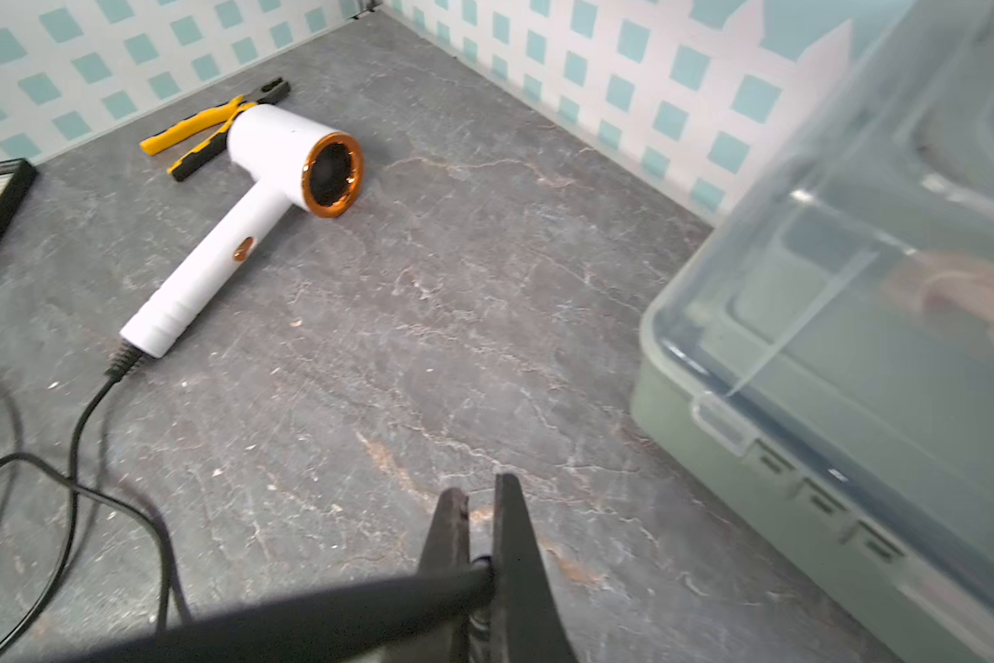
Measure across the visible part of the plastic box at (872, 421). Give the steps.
Real size ≈ 25.9 cm
Edges: (872, 52), (872, 629)
Apparent size = 629 - 52 = 577 px
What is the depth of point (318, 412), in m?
0.323
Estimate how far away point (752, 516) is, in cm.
25.2
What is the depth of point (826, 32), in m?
0.302
